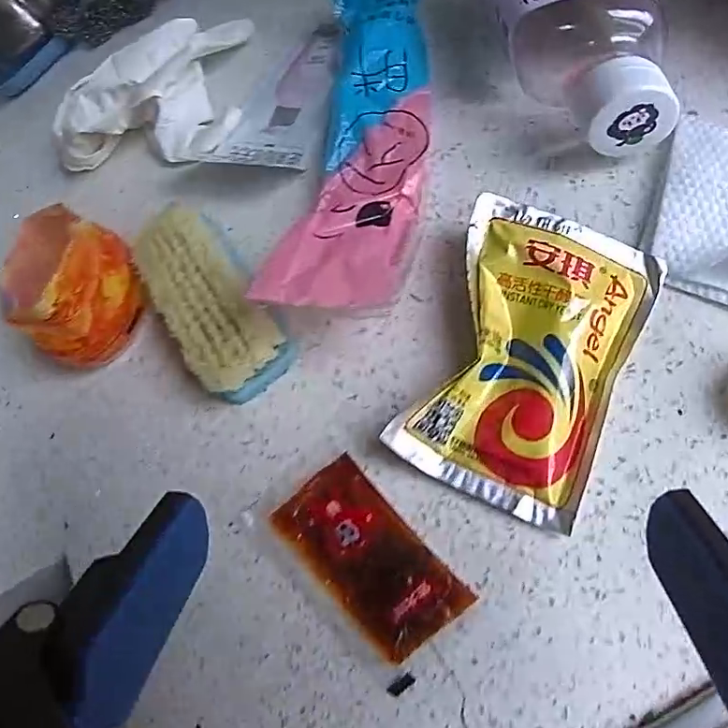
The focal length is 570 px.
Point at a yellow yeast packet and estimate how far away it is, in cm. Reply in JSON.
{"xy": [530, 369], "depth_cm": 17.8}
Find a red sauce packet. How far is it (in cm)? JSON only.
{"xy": [373, 566], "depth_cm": 17.5}
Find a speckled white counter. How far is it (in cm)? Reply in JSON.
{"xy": [329, 709], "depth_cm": 16.3}
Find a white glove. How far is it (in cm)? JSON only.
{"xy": [142, 93], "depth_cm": 24.8}
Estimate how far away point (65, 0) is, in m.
0.34
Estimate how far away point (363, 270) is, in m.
0.18
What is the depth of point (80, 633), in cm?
6.2
